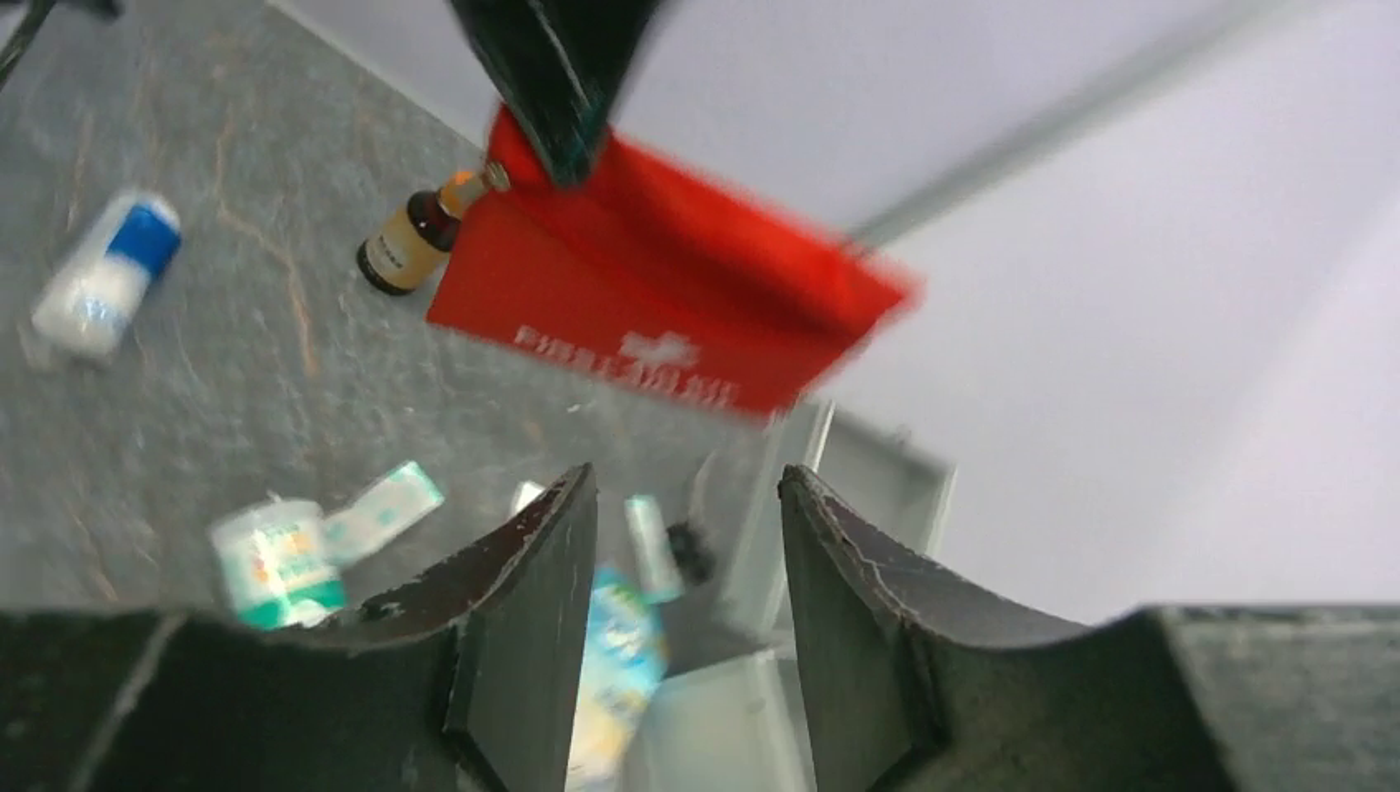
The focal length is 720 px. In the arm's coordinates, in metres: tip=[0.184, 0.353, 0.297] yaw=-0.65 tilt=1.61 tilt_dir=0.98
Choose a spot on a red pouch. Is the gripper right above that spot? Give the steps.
Red pouch: at (629, 276)
Spot straight below the gripper: (102, 743)
Offset right in the image ~ 0.033 m
Offset up in the image ~ 0.150 m
Image right, in the arm's axes = (cos(yaw), sin(yaw)) = (cos(-0.65), sin(-0.65)) = (0.796, -0.605)
Image up, in the arm's axes = (-sin(yaw), cos(yaw)) = (0.605, 0.796)
Move = offset right * image right + offset up * image up = 0.033 * (0.796, -0.605) + 0.150 * (0.605, 0.796) = (0.117, 0.099) m
Target = tip + move = (0.184, 0.353) + (0.117, 0.099) = (0.301, 0.452) m
Distance to move = sqrt(0.117**2 + 0.099**2) = 0.153 m
Lined up (within 0.02 m)? 0.153 >= 0.02, so no
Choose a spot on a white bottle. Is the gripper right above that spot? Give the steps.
White bottle: at (85, 309)
Spot straight below the gripper: (102, 743)
Offset right in the image ~ -0.097 m
Offset up in the image ~ 0.149 m
Image right, in the arm's axes = (cos(yaw), sin(yaw)) = (cos(-0.65), sin(-0.65)) = (0.796, -0.605)
Image up, in the arm's axes = (-sin(yaw), cos(yaw)) = (0.605, 0.796)
Move = offset right * image right + offset up * image up = -0.097 * (0.796, -0.605) + 0.149 * (0.605, 0.796) = (0.013, 0.177) m
Target = tip + move = (0.184, 0.353) + (0.013, 0.177) = (0.197, 0.530) m
Distance to move = sqrt(0.013**2 + 0.177**2) = 0.177 m
Lined up (within 0.02 m)? 0.177 >= 0.02, so no
